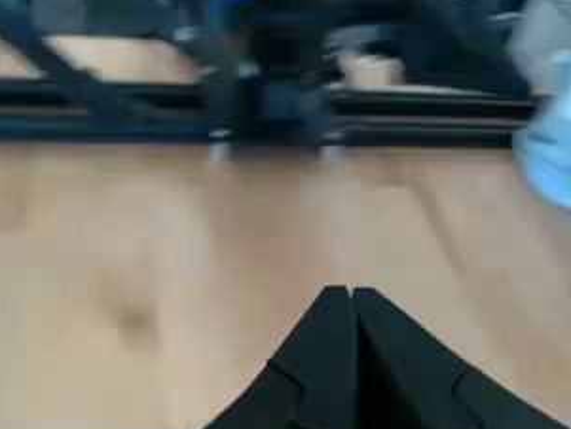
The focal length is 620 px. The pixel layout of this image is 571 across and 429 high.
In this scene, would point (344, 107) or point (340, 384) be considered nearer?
point (340, 384)

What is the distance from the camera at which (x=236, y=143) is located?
1.875 feet

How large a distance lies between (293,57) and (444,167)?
0.627 feet

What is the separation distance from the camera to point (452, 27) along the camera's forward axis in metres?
0.35

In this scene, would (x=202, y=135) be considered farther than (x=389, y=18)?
Yes

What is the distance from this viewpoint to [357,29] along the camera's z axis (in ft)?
1.15

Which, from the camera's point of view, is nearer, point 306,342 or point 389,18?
point 306,342

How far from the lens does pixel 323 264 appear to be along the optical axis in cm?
48.2

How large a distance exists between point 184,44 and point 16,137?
0.727 feet

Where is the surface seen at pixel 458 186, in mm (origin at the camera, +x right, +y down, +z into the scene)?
(165, -26, 587)

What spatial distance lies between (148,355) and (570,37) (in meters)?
3.23

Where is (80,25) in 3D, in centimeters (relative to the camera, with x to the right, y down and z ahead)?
(-64.9, -59.9, 195.7)

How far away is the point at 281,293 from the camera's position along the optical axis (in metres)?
0.46

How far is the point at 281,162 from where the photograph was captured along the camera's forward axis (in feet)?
1.87

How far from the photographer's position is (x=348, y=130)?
23.32 inches

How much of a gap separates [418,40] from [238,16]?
20.4 cm

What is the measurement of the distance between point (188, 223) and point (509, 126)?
37.1 cm

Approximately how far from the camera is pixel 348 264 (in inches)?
19.14

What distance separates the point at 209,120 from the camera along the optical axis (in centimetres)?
56.0

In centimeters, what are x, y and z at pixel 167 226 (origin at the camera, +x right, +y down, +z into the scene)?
(-9.2, 1.0, 48.6)

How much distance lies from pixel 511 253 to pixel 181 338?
0.29 meters

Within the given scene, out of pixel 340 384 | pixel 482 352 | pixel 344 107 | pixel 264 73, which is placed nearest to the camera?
pixel 340 384

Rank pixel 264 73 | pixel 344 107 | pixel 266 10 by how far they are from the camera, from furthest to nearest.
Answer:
pixel 344 107 > pixel 264 73 > pixel 266 10
